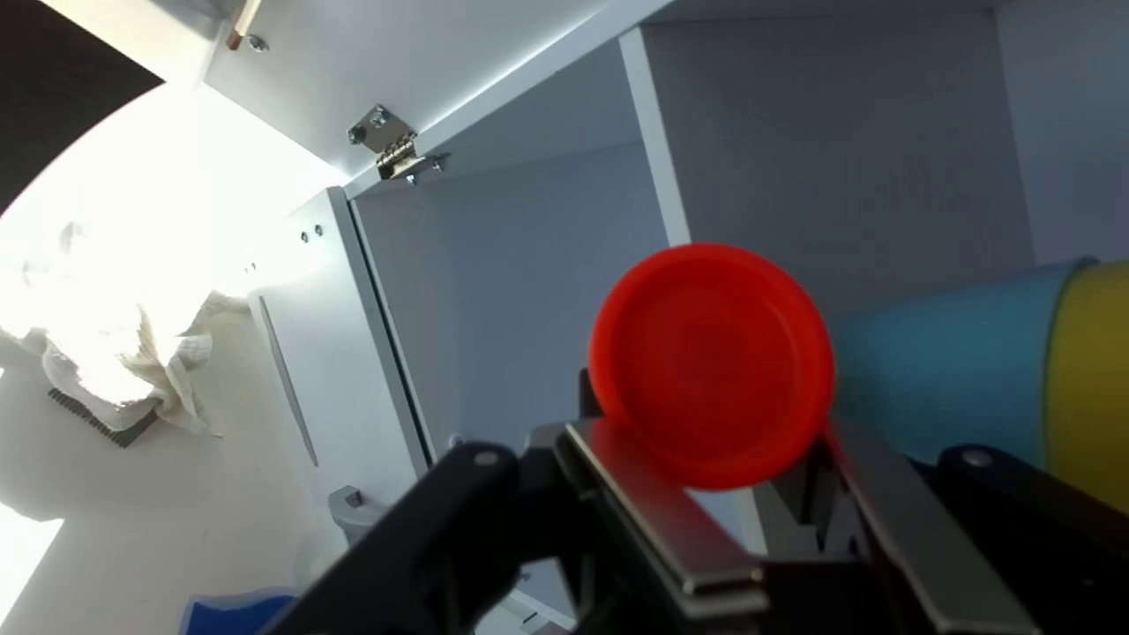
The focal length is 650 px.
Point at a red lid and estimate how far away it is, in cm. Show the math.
Pixel: (711, 369)
Edges: (622, 279), (809, 446)
Size in the image = √((809 − 622)² + (446 − 279)²) = 251 px
Physical size ≈ 4.7 cm
Distance from the camera = focal length × physical size / size in the image = 650 × 4.7 / 251 = 12.2 cm
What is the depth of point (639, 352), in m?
0.131
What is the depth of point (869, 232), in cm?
25.2
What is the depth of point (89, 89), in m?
0.638
